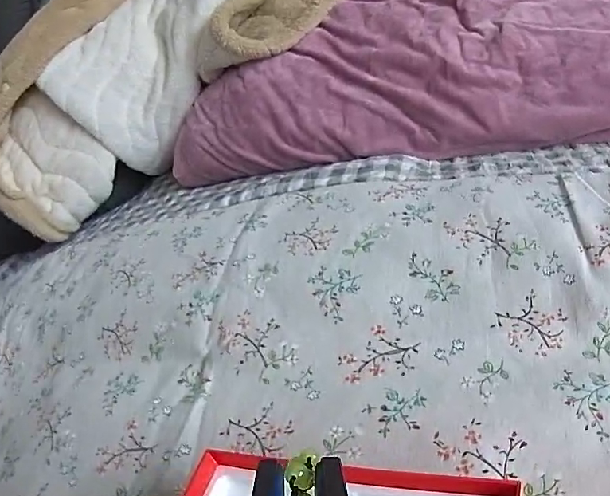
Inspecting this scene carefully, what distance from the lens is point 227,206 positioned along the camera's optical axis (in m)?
0.581

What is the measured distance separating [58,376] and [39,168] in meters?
0.375

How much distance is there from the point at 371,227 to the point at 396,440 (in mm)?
208

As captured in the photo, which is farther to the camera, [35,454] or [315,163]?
[315,163]

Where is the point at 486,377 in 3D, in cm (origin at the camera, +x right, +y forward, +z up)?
(12.3, 30.6, -8.3)

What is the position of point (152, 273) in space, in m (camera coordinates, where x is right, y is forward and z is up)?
(-0.162, 0.508, -0.024)

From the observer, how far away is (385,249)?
415 millimetres

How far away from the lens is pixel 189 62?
67.2cm

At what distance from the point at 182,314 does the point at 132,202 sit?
0.423 m

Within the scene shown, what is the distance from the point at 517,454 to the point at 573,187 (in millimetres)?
271

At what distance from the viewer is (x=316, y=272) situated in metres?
0.419

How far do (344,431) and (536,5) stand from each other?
574 mm

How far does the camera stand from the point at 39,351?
520mm

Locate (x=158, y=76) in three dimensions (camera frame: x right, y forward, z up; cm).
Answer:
(-21.2, 68.2, 26.4)

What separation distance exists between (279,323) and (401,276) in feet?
0.353

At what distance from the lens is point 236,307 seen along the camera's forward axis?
0.425 metres

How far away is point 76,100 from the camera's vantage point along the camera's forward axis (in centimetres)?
66.3

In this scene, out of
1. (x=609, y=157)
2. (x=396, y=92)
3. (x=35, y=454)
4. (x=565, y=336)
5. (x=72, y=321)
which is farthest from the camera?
(x=396, y=92)

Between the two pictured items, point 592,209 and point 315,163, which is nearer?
point 592,209

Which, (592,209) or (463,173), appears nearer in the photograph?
(592,209)

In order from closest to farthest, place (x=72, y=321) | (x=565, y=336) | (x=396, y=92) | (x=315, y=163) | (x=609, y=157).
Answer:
(x=565, y=336) < (x=609, y=157) < (x=72, y=321) < (x=396, y=92) < (x=315, y=163)

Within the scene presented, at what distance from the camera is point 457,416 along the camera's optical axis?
286 millimetres

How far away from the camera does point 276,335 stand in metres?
0.394
